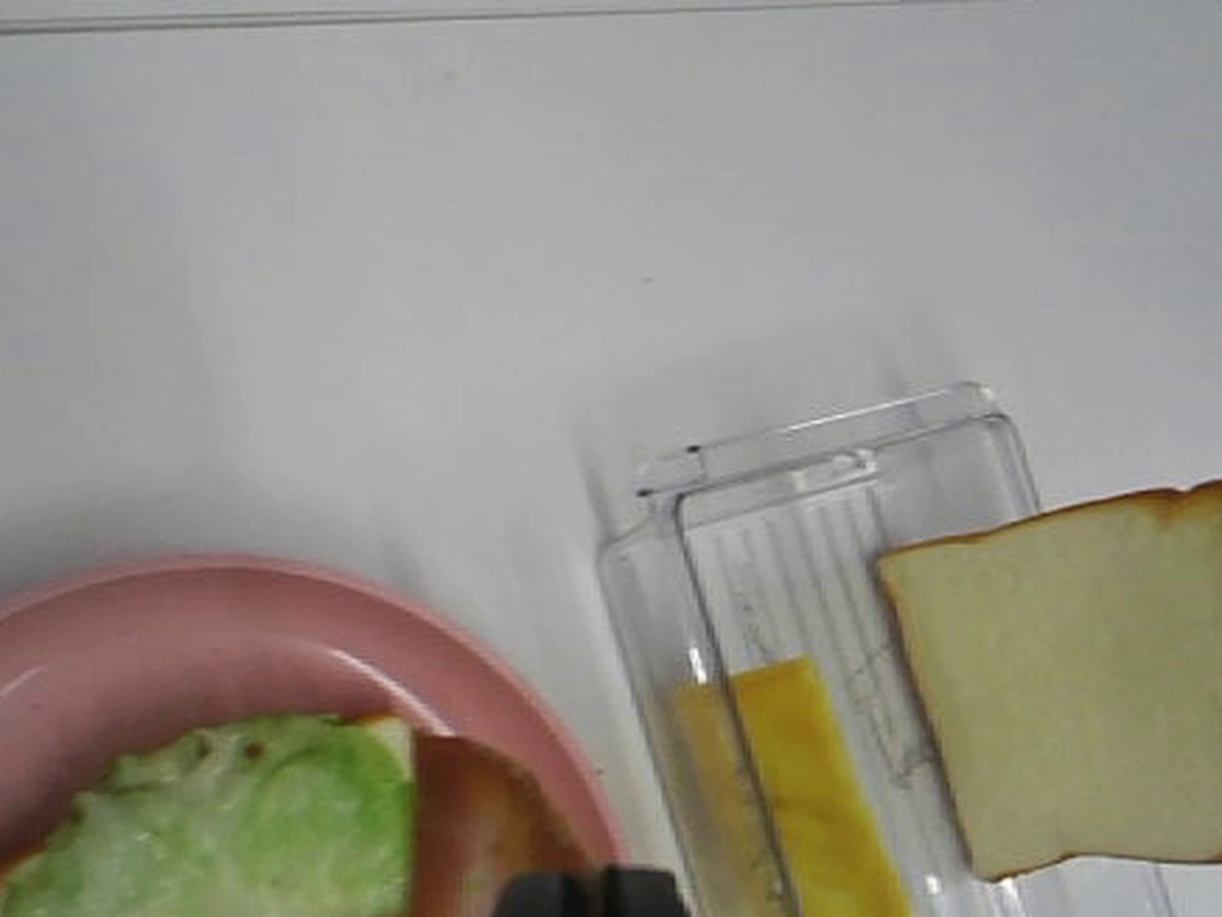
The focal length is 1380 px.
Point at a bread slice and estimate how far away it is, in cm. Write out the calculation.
Position in the image: (1142, 671)
Edges: (1097, 504), (1186, 860)
Apparent size = √((1186 − 1097)² + (860 − 504)²) = 367 px
Real size ≈ 10.0 cm
Depth = focal length × real size / apparent size = 1380 × 10.0 / 367 = 37.6 cm
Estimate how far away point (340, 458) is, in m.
0.367
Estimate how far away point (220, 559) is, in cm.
31.4
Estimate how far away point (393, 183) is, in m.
0.388
